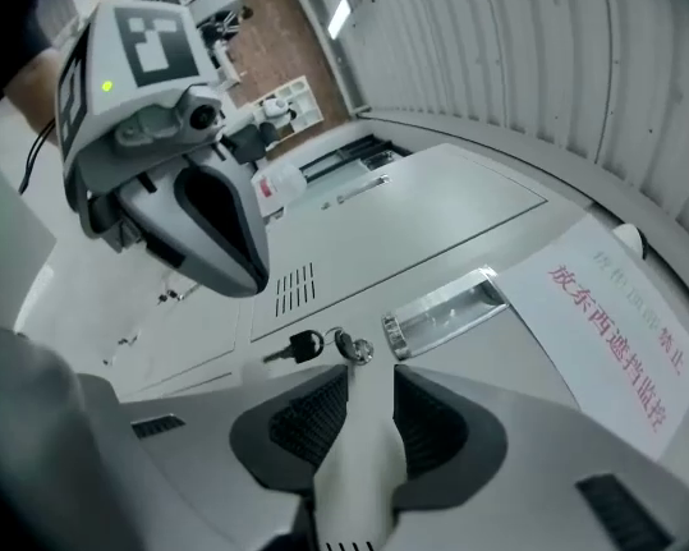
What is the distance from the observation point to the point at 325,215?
343mm

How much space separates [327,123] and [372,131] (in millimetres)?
1280

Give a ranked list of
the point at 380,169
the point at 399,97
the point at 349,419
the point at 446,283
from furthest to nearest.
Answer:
the point at 399,97
the point at 380,169
the point at 446,283
the point at 349,419

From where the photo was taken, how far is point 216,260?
0.11 m

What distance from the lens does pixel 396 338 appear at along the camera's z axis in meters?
0.16

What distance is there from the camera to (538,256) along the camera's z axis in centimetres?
13.3

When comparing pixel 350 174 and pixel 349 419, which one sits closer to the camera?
pixel 349 419

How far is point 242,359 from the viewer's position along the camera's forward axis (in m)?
0.22

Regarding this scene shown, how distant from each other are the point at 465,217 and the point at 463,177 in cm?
10.9

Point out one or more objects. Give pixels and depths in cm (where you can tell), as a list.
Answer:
- locker door (467, 216): 20.3 cm
- key (295, 350)

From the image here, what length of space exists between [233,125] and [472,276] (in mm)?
4872

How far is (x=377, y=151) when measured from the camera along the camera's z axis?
2.73 meters

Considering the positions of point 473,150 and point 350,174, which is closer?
point 473,150

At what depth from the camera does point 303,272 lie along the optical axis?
26.7 centimetres

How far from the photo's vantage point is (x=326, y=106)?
3560 millimetres

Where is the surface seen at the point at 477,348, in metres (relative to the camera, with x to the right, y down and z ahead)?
(0.099, 0.057, 0.122)

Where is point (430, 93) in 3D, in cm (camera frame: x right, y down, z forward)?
(88.7, -202.6, 152.5)

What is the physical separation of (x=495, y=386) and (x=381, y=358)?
90 mm
